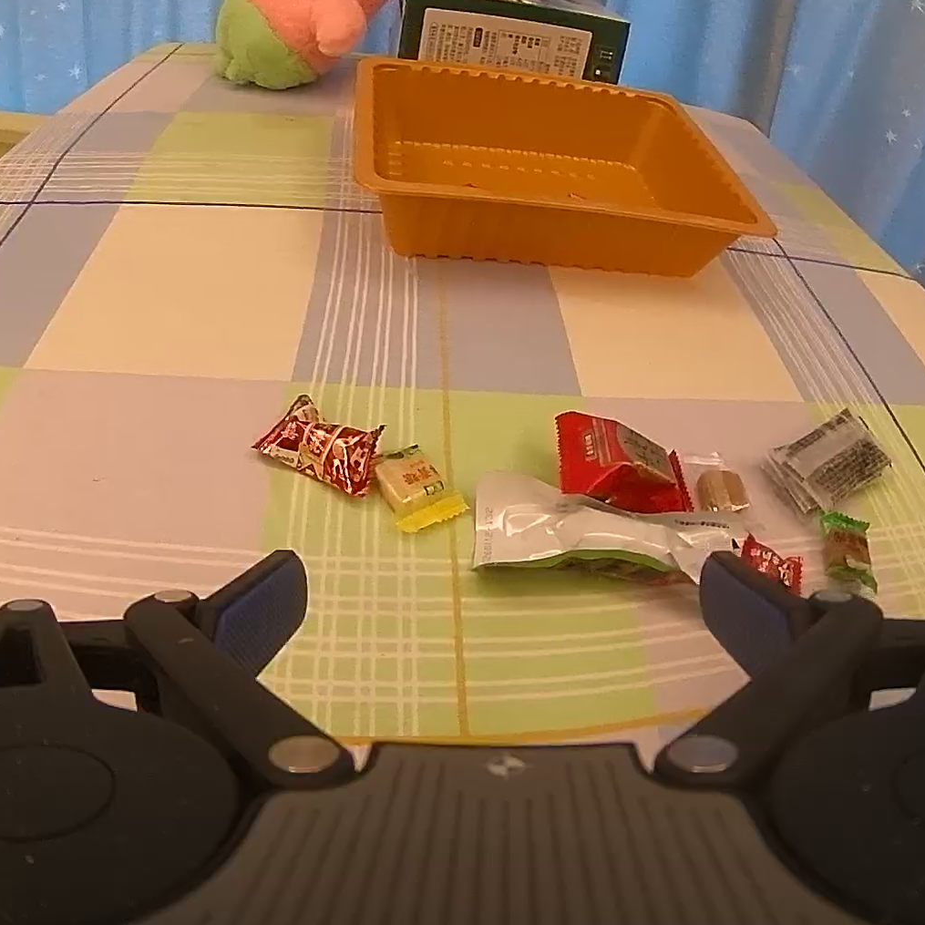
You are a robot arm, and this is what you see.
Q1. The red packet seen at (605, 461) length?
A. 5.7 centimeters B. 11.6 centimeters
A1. A.

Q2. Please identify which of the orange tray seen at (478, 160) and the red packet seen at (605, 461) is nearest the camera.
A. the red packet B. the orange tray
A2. A.

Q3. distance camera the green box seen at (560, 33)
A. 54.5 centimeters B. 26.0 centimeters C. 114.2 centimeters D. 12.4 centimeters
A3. A.

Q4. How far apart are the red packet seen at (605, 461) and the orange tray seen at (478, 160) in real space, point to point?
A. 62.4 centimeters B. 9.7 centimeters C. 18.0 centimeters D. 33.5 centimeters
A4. D.

